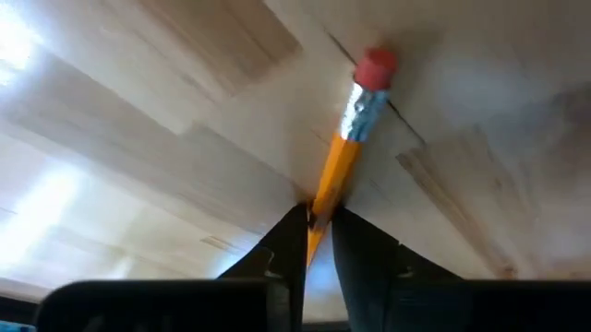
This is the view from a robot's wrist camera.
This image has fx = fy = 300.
In gripper terms, how much left/right and up/down until the tool tip points at the orange pencil? In inches, please. No need to be exact. Answer: Jog 0 inches to the right and 2 inches up.
